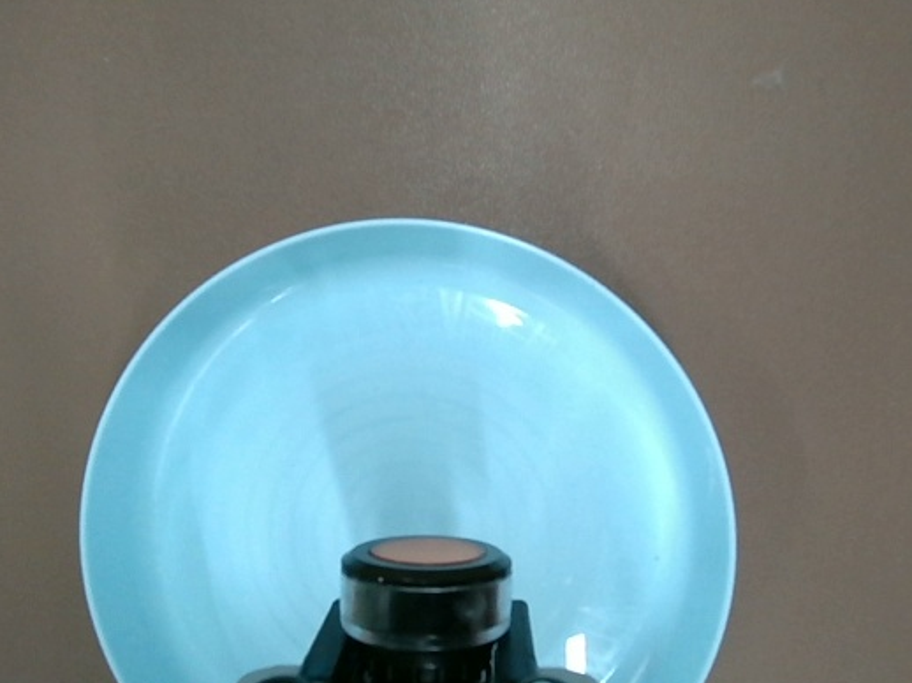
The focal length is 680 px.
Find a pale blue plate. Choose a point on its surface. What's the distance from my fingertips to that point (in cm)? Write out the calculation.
Where the fingertips would meet: pixel (427, 663), depth ≈ 16.4 cm
Pale blue plate: pixel (377, 379), depth ≈ 20.1 cm
Forward = object depth - fingertip depth = 20.1 - 16.4 = 3.7 cm
Right of the fingertips ≈ -1.7 cm
Down from the fingertips ≈ -7.0 cm
Distance = √(forward² + right² + down²) = √(3.7² + (-1.7)² + (-7.0)²) = 8.1 cm
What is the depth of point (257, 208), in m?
0.203
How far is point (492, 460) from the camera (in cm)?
20.2
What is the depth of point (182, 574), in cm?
20.8
